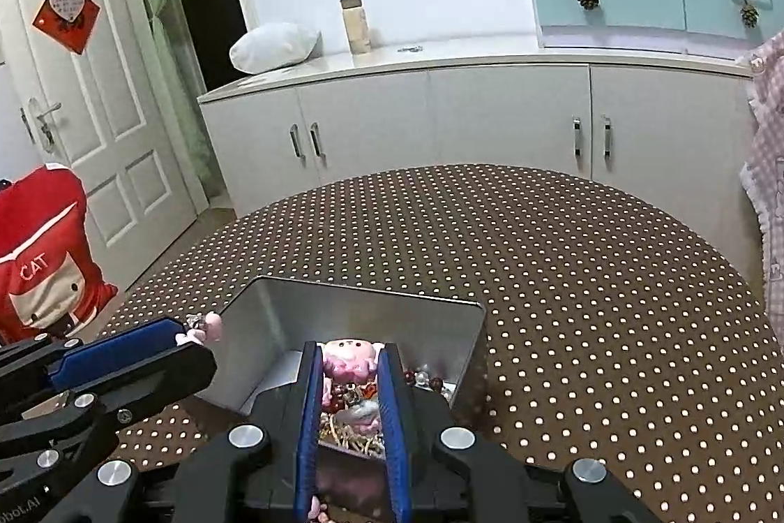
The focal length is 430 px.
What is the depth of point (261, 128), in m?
1.218
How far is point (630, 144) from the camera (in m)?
0.776
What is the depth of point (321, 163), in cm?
119.4
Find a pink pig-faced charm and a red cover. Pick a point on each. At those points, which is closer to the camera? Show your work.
Pink pig-faced charm: pixel (350, 359), depth ≈ 12.0 cm
Red cover: pixel (17, 258), depth ≈ 79.2 cm
Comparison: 12.0 < 79.2
Closer: pink pig-faced charm
